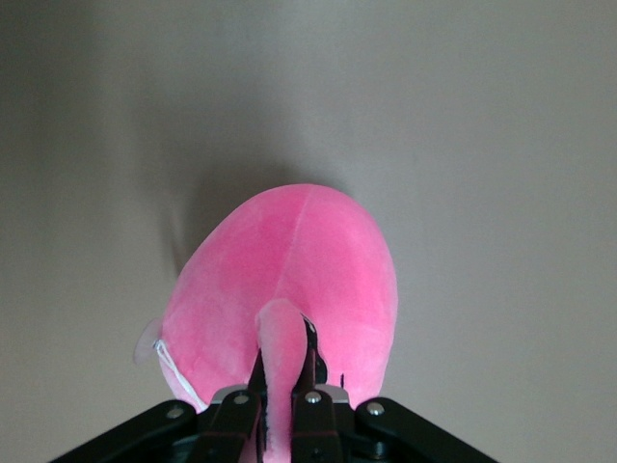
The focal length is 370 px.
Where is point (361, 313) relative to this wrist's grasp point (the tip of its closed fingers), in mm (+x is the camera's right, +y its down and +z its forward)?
(37, -17, 34)

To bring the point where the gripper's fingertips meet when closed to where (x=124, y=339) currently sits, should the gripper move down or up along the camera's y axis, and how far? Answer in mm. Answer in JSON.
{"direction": "down", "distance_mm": 35}

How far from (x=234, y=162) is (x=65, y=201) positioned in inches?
5.90

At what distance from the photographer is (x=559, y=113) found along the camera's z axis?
34.0 centimetres

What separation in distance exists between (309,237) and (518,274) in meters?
0.247

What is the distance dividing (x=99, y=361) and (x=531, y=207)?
0.420 meters

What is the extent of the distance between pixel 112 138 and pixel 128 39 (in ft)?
0.277

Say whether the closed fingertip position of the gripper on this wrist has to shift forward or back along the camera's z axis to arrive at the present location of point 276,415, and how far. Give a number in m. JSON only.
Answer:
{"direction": "back", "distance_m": 0.040}

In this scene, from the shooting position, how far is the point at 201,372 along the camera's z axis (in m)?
0.174

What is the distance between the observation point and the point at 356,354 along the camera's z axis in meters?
0.192

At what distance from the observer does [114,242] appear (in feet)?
1.066

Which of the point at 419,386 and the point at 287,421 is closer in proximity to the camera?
the point at 287,421

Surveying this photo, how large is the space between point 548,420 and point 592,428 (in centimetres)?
4.7

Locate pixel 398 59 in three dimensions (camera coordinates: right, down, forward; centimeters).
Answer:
(7.7, -15.3, 32.7)

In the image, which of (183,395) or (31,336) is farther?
(31,336)

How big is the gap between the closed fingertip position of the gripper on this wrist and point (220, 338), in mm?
36

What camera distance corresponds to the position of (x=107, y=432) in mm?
101

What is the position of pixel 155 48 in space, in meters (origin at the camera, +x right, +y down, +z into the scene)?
(-0.132, -0.156, 0.314)

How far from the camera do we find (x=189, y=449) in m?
0.106

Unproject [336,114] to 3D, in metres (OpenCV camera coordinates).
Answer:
(0.023, -0.104, 0.328)

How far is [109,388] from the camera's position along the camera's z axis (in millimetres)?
335

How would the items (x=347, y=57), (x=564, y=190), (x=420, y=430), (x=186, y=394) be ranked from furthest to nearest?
(x=564, y=190) → (x=347, y=57) → (x=186, y=394) → (x=420, y=430)

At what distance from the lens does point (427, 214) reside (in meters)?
0.340

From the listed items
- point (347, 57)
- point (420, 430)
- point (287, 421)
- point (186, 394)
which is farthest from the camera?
point (347, 57)

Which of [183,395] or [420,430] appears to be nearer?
[420,430]

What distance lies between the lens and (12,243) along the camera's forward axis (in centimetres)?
31.9

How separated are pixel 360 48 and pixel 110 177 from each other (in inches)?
9.60
